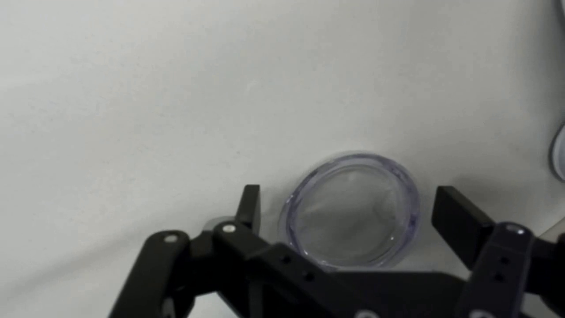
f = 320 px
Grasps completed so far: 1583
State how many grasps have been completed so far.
1583 grasps

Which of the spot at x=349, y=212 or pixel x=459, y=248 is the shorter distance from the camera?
Pixel x=459, y=248.

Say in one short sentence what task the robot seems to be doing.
It seems to be lining up to grasp a clear round object.

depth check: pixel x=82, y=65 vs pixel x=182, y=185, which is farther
Pixel x=182, y=185.

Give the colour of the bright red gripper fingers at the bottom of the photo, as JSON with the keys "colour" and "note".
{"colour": "black", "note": "The gripper fingers are black, not bright red."}

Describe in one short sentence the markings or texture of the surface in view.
The pale surface is mostly plain, with some faint specks and smudges.

